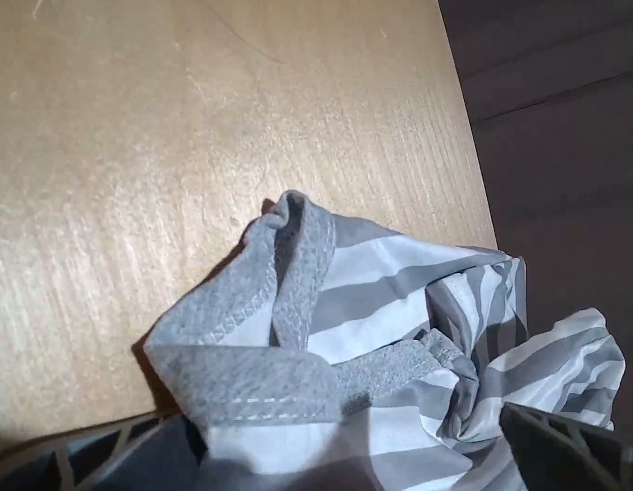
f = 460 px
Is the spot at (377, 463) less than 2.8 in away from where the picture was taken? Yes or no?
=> No
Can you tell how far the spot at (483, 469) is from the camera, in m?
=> 0.167
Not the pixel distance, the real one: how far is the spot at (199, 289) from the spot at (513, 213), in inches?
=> 30.8
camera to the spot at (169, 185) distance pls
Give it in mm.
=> 121
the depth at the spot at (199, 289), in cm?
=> 11.8
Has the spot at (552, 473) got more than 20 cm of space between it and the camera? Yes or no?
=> No
